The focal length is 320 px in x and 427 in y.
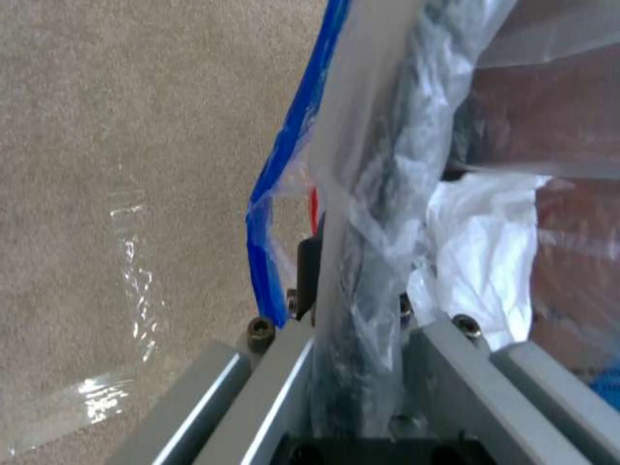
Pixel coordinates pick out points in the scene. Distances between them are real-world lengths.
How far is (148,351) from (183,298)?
0.219 ft

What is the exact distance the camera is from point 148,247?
412 millimetres

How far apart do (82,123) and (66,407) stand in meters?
0.268

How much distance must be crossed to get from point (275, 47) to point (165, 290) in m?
0.303

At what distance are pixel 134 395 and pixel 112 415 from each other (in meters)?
0.031

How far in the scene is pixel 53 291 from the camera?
0.387m

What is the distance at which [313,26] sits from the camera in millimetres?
483

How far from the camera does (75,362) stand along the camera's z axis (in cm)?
39.0

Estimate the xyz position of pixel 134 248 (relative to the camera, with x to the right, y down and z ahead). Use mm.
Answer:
(-227, 17, 408)

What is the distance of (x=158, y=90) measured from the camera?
418 millimetres

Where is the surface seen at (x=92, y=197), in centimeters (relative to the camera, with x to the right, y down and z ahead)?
(-27.5, -3.3, 39.6)

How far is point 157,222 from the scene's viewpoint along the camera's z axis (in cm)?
41.6

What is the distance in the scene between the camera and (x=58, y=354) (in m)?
0.385

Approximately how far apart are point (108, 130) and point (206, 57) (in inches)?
5.82

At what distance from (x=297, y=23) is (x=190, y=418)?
1.600ft

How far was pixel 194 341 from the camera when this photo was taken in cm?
42.8

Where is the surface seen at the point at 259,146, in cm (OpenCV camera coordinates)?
(-7.2, -9.2, 45.5)

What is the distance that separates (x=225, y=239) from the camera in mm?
440
